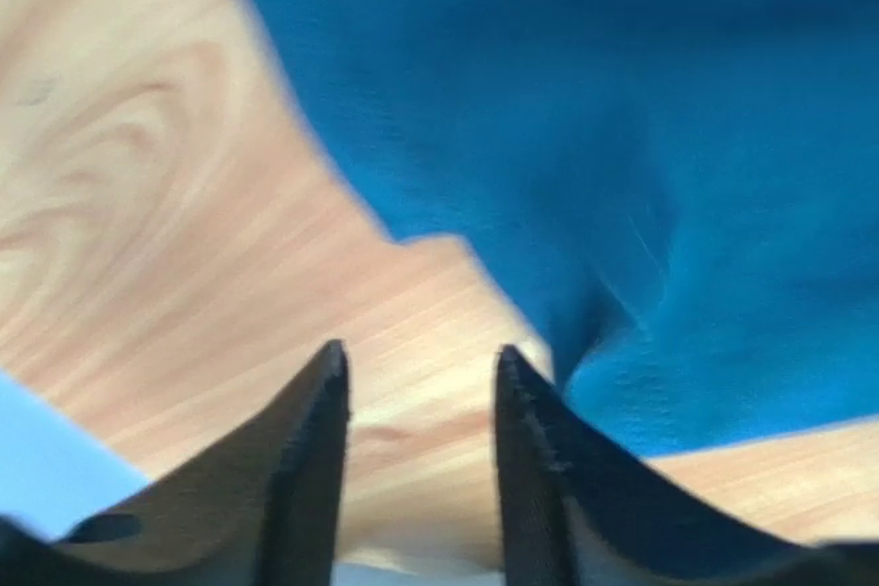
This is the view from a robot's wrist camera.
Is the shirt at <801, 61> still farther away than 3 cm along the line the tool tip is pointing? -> yes
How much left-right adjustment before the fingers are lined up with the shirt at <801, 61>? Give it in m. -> right by 0.068 m
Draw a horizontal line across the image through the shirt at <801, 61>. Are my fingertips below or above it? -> below
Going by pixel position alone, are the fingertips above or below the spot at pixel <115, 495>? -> above
